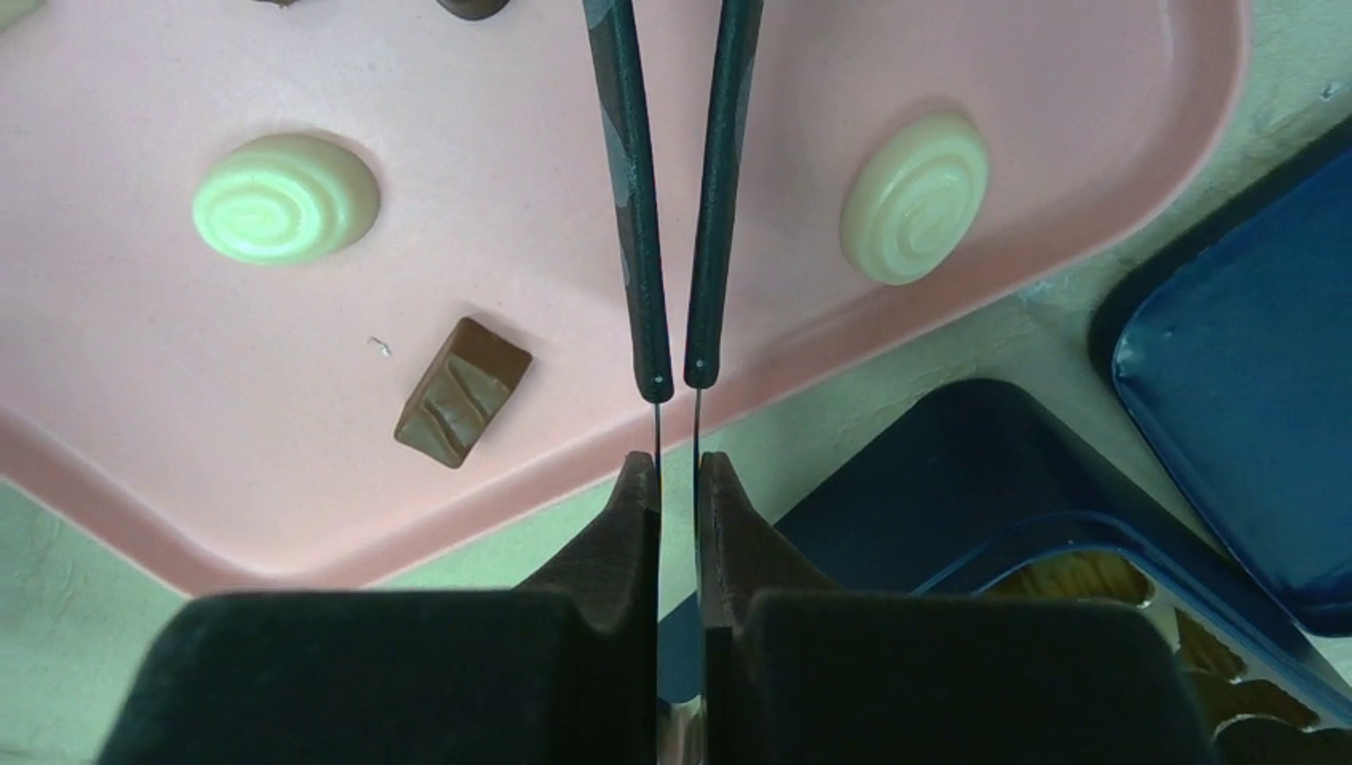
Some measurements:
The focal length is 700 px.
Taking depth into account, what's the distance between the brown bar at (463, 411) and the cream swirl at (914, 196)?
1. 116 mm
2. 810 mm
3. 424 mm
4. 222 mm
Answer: 1. 116 mm
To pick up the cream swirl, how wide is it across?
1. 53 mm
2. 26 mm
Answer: 2. 26 mm
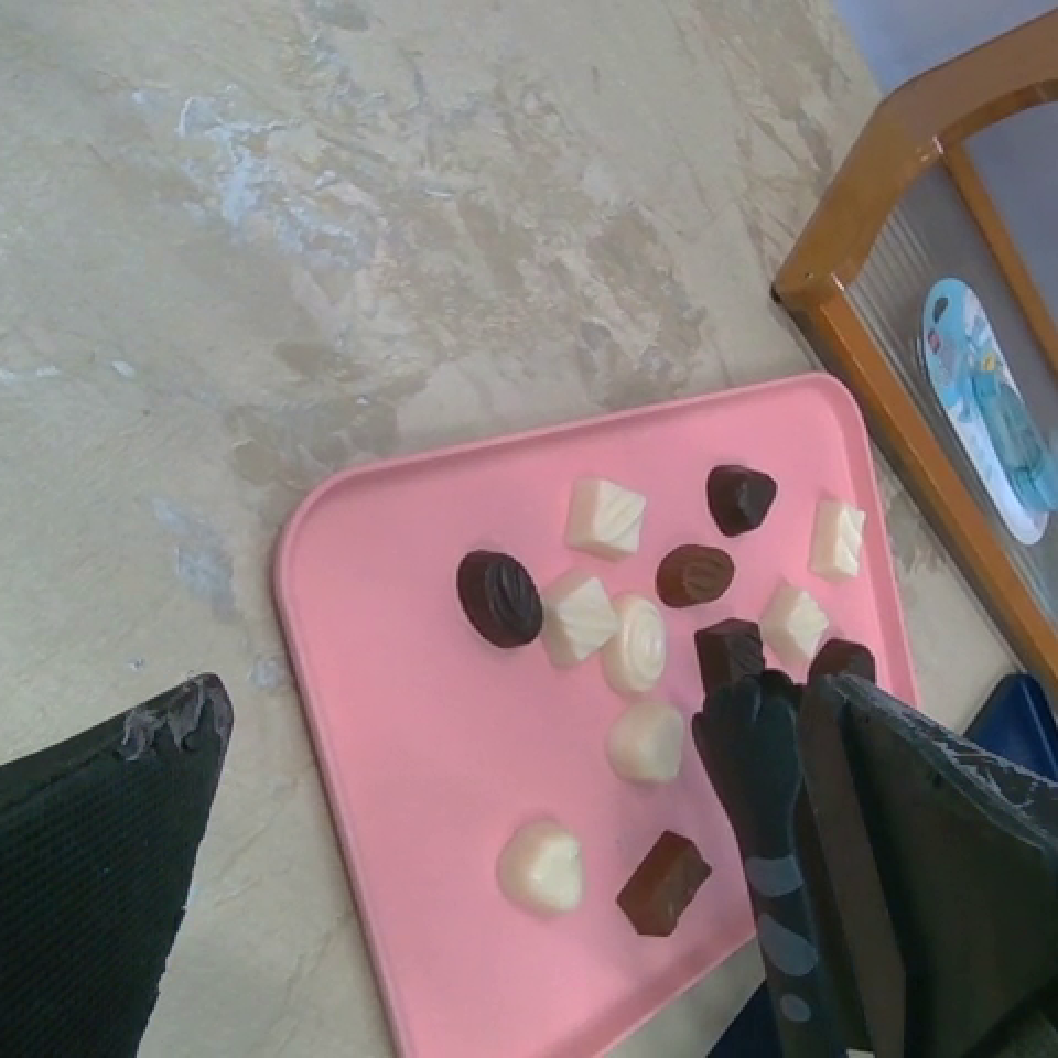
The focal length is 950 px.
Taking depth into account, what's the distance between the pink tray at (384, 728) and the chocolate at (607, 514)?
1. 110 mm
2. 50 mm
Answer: 1. 110 mm
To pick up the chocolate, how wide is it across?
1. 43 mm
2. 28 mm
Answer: 2. 28 mm
